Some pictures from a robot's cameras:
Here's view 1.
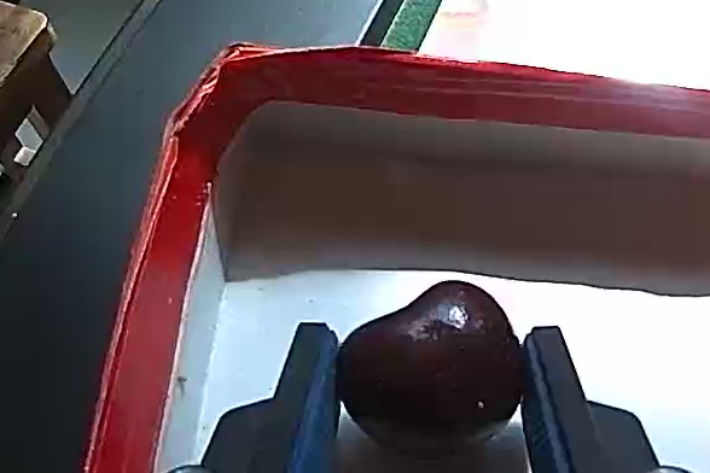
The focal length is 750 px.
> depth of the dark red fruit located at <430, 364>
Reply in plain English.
Estimated at 11.2 centimetres.
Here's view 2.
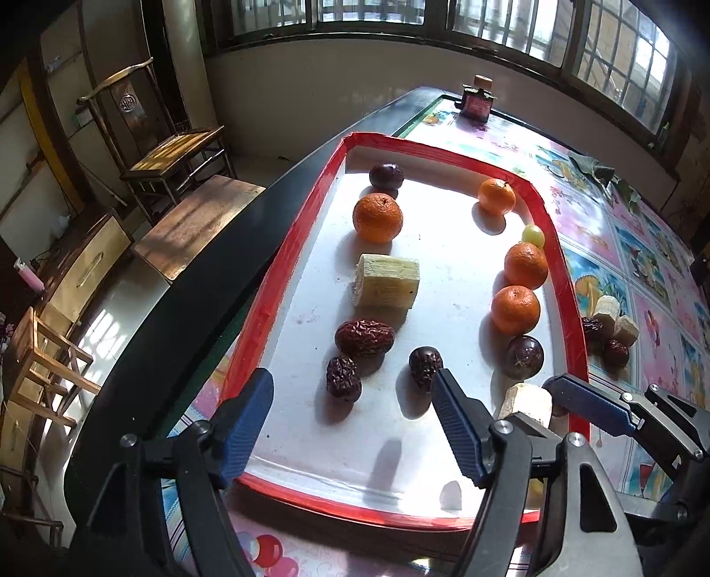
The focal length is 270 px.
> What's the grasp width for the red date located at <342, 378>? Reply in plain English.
The red date located at <342, 378>: about 1.8 centimetres.
